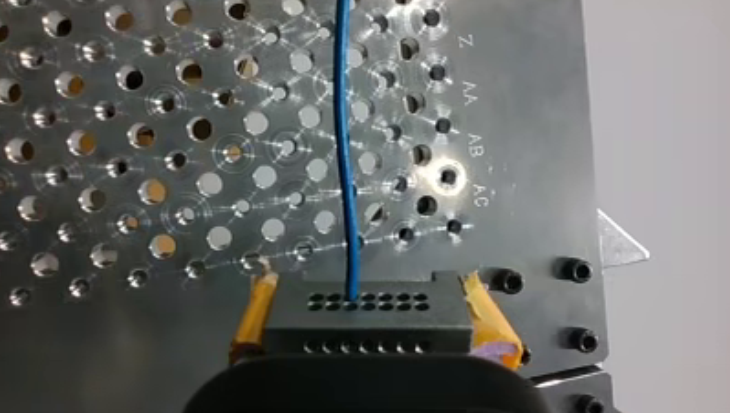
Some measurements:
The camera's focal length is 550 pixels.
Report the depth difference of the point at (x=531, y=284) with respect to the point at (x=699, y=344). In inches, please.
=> That's about -1.7 in.
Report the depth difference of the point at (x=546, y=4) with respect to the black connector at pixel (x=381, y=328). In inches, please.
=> That's about 4.5 in.
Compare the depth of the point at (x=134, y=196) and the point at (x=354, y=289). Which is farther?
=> It's the point at (x=134, y=196).
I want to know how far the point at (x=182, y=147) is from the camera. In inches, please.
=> Roughly 7.8 in from the viewpoint.
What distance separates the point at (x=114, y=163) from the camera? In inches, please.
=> Roughly 7.7 in from the viewpoint.
